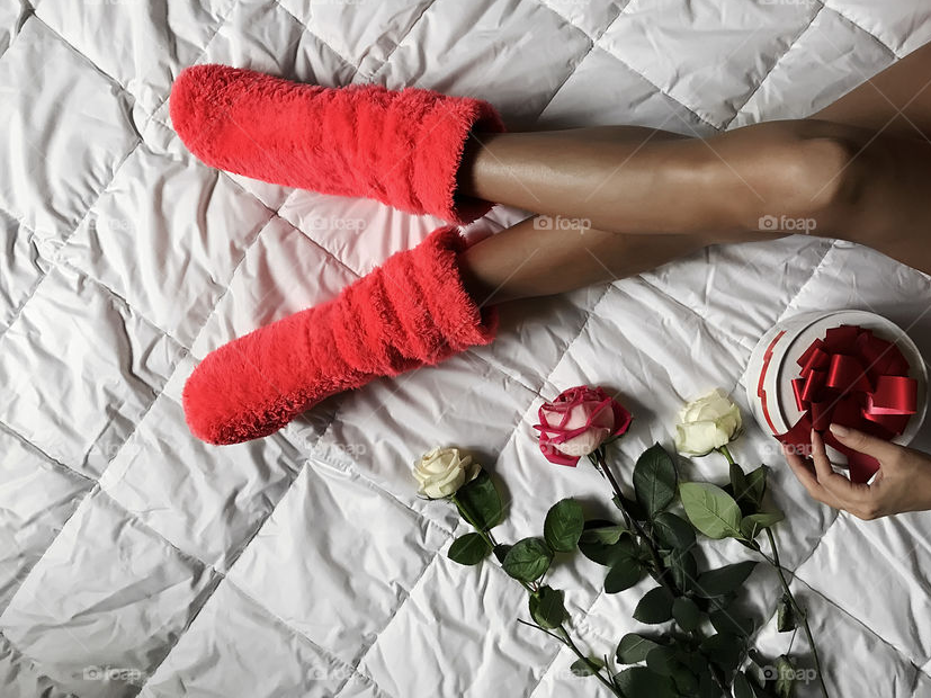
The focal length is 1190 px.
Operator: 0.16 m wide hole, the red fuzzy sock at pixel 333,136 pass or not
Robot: Yes.
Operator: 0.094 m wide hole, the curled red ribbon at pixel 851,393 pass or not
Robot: No.
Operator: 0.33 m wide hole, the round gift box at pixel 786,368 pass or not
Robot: Yes.
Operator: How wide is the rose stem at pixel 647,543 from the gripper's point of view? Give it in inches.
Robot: Approximately 0.3 in.
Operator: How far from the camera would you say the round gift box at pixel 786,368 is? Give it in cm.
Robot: Approximately 108.1 cm.
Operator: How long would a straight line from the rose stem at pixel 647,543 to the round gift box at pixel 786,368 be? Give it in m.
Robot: Approximately 0.219 m.
